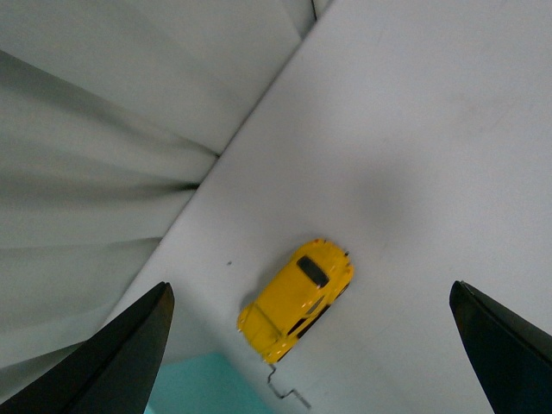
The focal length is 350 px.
What is the depth value of the point at column 185, row 262, in inches?
Answer:
The point at column 185, row 262 sits about 13.1 inches away.
What is the depth value of the point at column 218, row 19, in inches?
Answer:
The point at column 218, row 19 sits about 7.9 inches away.
What is the depth value of the point at column 351, row 94, in inches?
Answer:
The point at column 351, row 94 sits about 11.0 inches away.
